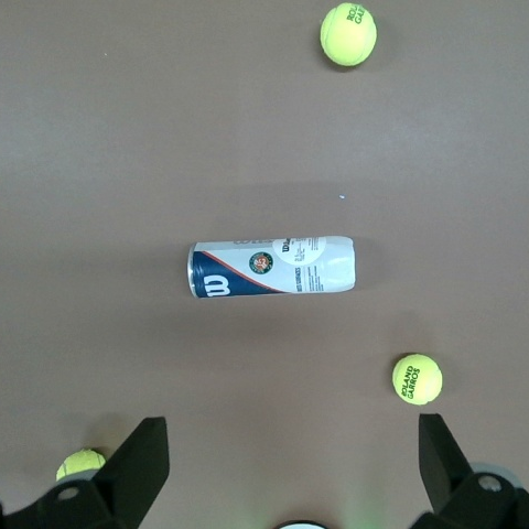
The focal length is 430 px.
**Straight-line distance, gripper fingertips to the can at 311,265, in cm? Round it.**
38 cm

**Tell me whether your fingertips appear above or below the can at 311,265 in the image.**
below

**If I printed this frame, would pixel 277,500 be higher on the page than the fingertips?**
no

